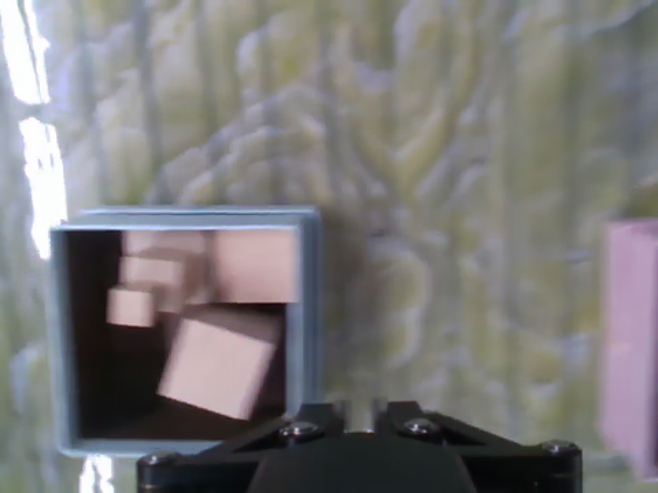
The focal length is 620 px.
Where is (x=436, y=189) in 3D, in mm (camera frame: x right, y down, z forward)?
(76, -40, 435)

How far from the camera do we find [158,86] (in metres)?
0.440

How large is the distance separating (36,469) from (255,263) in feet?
0.852

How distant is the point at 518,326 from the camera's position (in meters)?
0.447

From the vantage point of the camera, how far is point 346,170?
0.439m

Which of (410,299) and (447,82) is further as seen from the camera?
(410,299)

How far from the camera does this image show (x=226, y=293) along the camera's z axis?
40.9 cm

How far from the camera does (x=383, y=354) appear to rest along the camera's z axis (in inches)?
18.12

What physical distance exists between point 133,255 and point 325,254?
0.425 ft

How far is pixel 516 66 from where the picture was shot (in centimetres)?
41.5

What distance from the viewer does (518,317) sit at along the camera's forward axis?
44.6cm

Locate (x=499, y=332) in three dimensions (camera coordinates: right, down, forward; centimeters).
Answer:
(12.6, 6.3, 45.0)

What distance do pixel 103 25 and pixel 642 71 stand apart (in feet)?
1.208

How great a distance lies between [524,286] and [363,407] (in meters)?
0.150

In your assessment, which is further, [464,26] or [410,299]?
[410,299]

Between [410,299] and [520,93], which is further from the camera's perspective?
[410,299]

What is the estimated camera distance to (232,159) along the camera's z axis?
444mm

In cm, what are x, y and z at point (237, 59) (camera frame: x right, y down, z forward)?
(-6.2, -12.9, 43.2)

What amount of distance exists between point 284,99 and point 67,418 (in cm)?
25.2

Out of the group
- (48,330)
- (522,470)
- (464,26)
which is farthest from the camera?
(48,330)

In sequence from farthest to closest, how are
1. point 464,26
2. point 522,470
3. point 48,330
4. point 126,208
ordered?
point 48,330 > point 126,208 > point 464,26 > point 522,470

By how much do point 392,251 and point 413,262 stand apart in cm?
1.7

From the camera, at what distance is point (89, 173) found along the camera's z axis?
1.491ft
